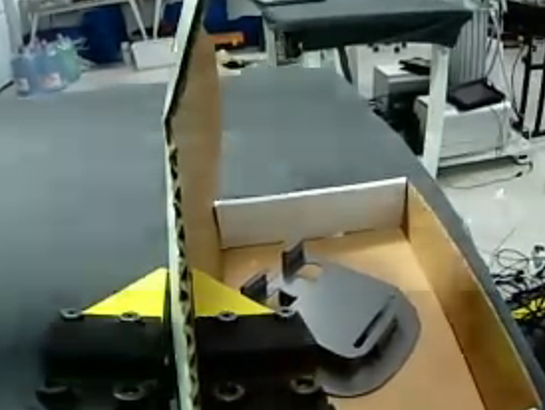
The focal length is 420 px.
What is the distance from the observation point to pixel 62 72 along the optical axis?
11.024 ft

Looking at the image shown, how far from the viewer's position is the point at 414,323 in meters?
0.221

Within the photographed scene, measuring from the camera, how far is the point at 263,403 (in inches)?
2.90

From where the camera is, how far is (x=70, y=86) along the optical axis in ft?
11.271

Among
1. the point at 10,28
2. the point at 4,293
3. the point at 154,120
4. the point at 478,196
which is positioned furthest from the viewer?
the point at 10,28

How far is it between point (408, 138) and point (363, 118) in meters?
1.479

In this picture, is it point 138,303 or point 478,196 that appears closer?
point 138,303

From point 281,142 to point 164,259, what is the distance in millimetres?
207

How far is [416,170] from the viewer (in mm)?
385

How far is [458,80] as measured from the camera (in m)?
1.827

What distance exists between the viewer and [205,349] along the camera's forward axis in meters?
0.084

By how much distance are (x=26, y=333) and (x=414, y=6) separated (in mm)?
1472

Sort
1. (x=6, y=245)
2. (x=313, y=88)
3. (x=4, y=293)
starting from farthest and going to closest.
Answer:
(x=313, y=88) > (x=6, y=245) > (x=4, y=293)

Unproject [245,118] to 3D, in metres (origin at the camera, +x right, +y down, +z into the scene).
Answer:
(-0.032, -0.106, 0.508)

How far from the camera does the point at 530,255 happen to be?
1.330 m

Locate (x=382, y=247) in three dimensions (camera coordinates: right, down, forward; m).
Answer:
(0.077, 0.031, 0.285)

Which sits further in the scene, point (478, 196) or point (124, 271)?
point (478, 196)

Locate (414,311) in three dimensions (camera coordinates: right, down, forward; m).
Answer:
(0.083, 0.063, 0.228)

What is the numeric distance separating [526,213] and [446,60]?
72.6 centimetres

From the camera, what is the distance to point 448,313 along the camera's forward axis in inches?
8.82

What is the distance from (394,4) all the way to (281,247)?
1.330 metres

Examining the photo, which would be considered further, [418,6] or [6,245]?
[418,6]

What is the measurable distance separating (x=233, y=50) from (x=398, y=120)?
266.4cm
